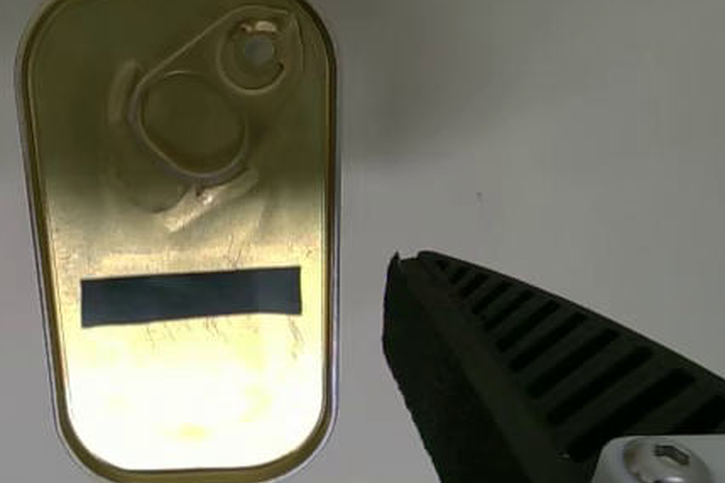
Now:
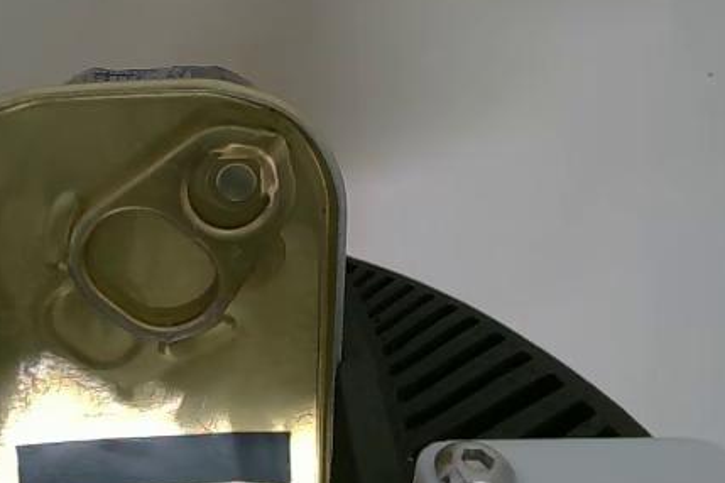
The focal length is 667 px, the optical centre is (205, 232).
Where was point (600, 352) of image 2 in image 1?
[576, 190]
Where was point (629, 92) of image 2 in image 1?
out of view
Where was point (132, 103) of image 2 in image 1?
moved
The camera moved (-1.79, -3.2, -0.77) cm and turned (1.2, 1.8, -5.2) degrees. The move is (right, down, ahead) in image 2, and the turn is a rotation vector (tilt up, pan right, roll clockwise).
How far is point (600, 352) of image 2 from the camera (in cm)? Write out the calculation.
In image 1: (576, 190)
Lens distortion: small
With the camera's turn undone = (576, 190) rotated by (-1.2, -1.8, 5.2) degrees = (550, 237)
Parallax in y = 237 − 352 = -115 px
Pixels from centre = 237 − 232 = 5 px
Depth = (focal length × move down − pixels from centre × move ahead) ÷ parallax = (667 × (-3.2) − 5 × (-0.77)) ÷ (-115) = (-2134.4 − (-3.85)) ÷ (-115) = -2130.55 ÷ (-115) = 18.5 cm
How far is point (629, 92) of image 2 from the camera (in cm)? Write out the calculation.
In image 1: out of view, so can't triangulate
Depth by eye ≈ 16.2 cm
